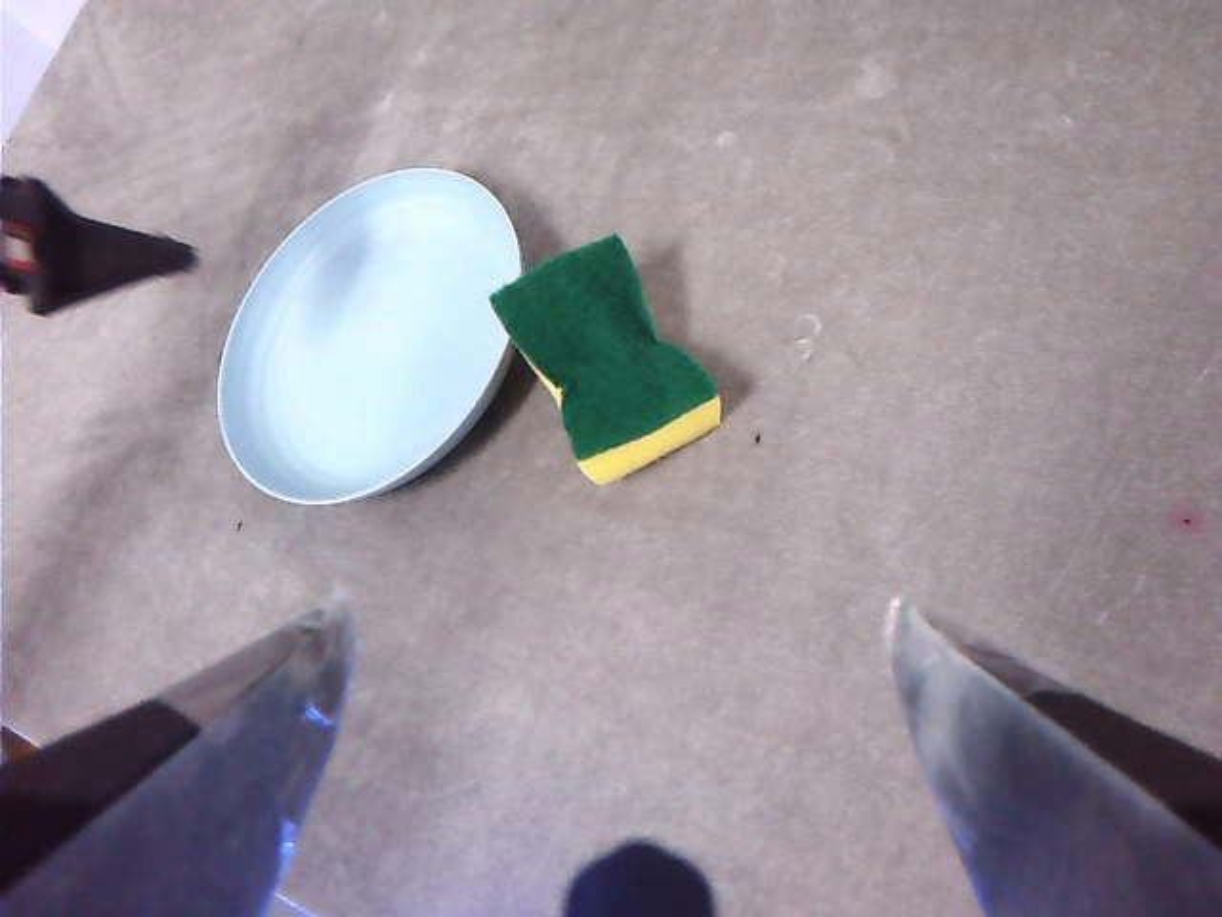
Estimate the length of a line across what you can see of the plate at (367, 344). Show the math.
Real size: about 19.6 cm
Opposite edges: (269, 494), (476, 182)
Size in pixels = sqrt((476 - 269)^2 + (494 - 182)^2) = 374 px
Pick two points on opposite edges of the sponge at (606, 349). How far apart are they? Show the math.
Real size: about 10.1 cm
Opposite edges: (558, 258), (663, 455)
Size in pixels = sqrt((663 - 558)^2 + (455 - 258)^2) = 223 px
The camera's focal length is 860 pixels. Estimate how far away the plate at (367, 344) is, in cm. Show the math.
Depth = focal length * real size / size in pixels = 860 * 19.6 / 374 = 45.1 cm
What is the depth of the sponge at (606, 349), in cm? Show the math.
Depth = focal length * real size / size in pixels = 860 * 10.1 / 223 = 39.0 cm
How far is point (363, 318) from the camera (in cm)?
49.2
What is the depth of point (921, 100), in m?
0.396
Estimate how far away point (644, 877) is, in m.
0.328
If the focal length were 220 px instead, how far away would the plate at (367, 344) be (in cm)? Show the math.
Depth = focal length * real size / size in pixels = 220 * 19.6 / 374 = 11.5 cm
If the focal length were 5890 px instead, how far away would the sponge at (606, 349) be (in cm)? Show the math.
Depth = focal length * real size / size in pixels = 5890 * 10.1 / 223 = 266.8 cm
